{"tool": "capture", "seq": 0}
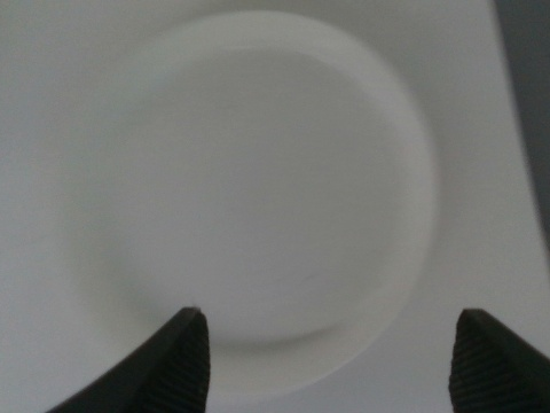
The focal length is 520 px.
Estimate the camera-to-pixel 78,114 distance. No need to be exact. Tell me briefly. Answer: About 29 cm.
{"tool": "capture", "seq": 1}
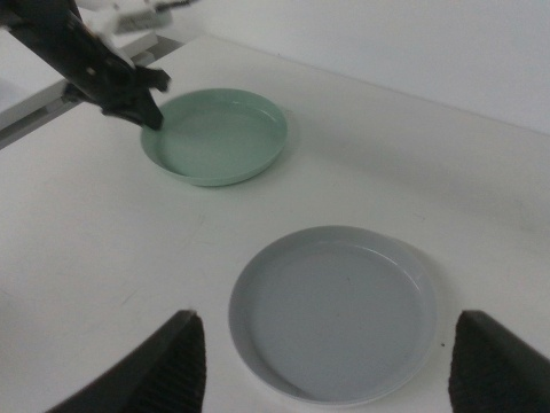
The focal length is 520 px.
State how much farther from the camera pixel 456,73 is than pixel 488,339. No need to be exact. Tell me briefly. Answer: My estimate is 58 cm.
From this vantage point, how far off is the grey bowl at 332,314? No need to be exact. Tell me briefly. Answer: About 47 cm.
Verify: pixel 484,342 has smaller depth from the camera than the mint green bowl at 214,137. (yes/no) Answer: Yes.
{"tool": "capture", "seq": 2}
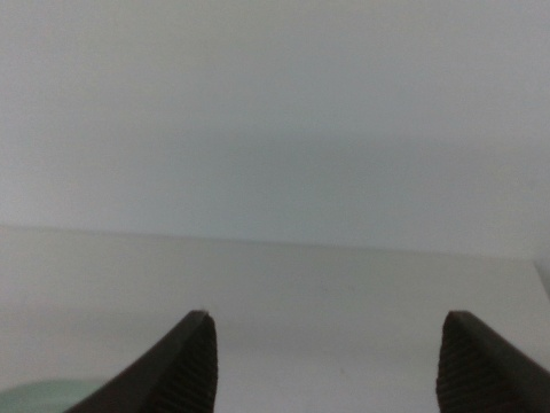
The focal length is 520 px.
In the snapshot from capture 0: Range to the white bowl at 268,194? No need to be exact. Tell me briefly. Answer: Looks like 27 cm.
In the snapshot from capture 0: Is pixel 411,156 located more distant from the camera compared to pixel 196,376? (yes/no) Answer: Yes.
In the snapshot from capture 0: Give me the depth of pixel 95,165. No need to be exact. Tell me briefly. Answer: It's roughly 28 cm from the lens.
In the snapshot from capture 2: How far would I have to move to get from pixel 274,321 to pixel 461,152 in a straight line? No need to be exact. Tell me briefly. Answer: Best guess: 29 cm.
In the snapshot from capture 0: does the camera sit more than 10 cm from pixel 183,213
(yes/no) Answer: Yes.
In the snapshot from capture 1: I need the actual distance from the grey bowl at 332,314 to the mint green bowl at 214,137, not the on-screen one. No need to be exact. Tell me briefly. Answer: My estimate is 33 cm.
